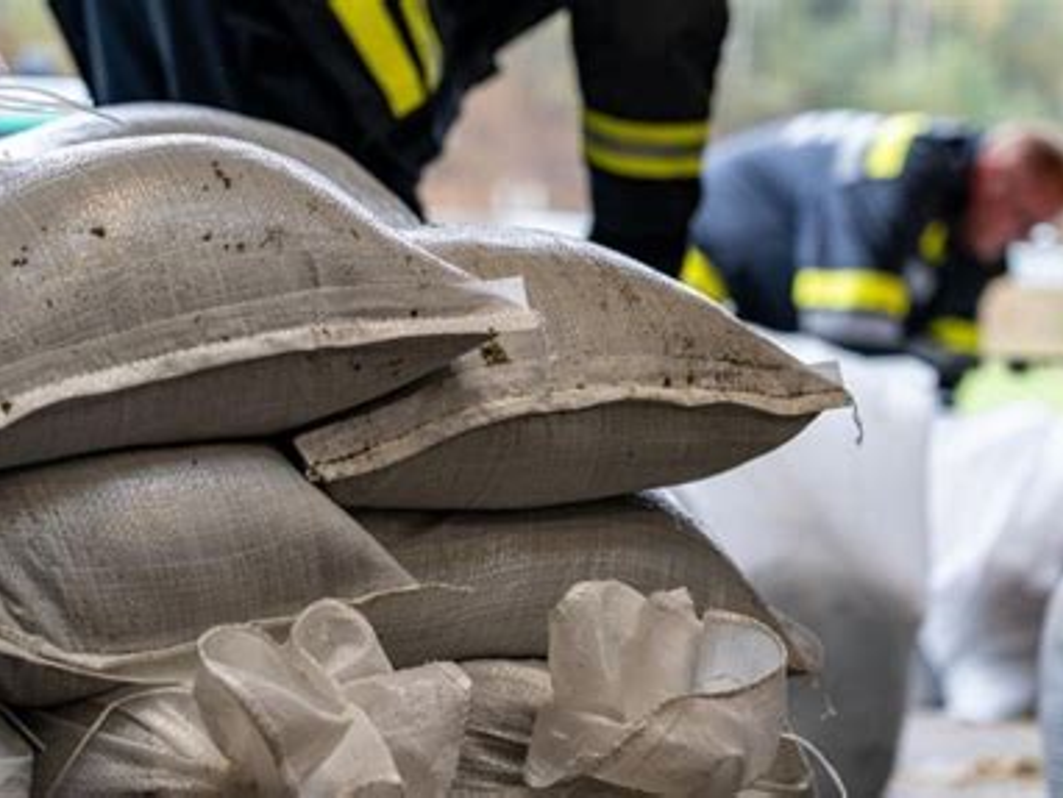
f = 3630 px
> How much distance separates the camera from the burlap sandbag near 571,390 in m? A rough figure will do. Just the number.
2.7
